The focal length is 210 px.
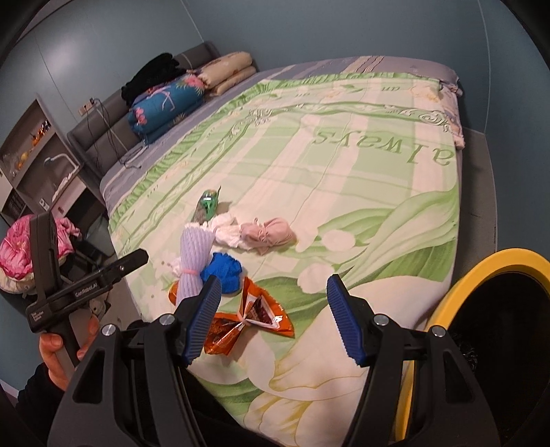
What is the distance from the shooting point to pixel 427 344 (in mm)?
58

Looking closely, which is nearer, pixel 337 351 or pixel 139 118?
pixel 337 351

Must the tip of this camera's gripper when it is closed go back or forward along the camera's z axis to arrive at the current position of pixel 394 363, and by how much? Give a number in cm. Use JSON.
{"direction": "back", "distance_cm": 7.8}

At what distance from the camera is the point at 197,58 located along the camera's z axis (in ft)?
5.550

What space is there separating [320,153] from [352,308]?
0.414 m

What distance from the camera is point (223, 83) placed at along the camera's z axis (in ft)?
4.950

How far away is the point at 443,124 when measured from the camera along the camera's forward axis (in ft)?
1.150

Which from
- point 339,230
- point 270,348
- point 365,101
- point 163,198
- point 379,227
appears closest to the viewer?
point 270,348

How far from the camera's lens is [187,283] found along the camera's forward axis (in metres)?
0.281

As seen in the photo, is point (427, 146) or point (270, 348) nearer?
point (270, 348)

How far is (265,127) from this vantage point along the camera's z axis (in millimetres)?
640

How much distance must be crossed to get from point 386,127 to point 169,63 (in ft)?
5.638

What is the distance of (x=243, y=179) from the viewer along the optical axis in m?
0.497

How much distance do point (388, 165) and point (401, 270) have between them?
0.213m

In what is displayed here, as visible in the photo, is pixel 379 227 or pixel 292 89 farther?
pixel 292 89

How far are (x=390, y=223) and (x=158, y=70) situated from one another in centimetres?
183.5

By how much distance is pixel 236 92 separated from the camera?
1335mm

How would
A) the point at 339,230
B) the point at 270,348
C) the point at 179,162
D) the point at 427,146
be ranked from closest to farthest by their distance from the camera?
the point at 270,348
the point at 339,230
the point at 427,146
the point at 179,162

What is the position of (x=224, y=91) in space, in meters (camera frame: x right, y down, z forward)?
(-0.435, -1.137, 1.530)

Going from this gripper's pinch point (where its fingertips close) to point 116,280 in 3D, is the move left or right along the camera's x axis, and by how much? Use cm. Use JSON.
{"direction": "left", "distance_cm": 15.5}

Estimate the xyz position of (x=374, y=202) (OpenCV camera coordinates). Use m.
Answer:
(0.161, -0.034, 0.315)

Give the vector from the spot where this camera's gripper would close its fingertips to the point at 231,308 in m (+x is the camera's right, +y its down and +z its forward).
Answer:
(-0.063, 0.087, 0.156)

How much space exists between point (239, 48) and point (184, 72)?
30.28 inches

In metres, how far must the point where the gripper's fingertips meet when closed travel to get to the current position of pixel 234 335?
0.150

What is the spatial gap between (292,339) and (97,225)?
71.23 inches

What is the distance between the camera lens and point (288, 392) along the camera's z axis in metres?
0.187

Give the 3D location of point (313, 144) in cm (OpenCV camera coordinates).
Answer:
(9.3, -19.1, 47.9)
